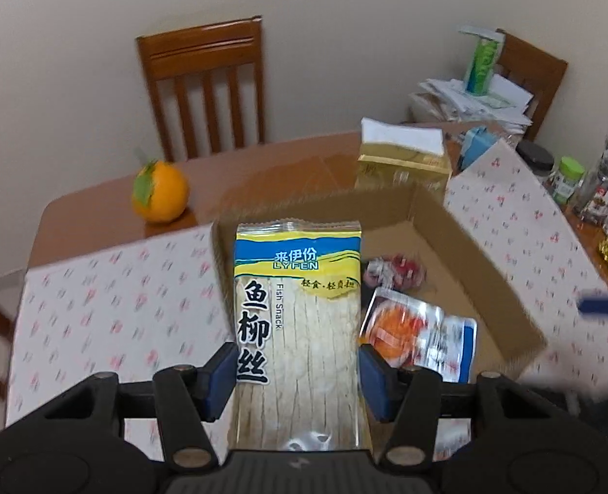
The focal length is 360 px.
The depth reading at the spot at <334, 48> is 114.9 cm.
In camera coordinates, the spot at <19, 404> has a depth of 27.6 cm.
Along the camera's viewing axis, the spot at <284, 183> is 53.9 cm out.
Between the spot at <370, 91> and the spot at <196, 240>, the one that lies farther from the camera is the spot at <370, 91>.
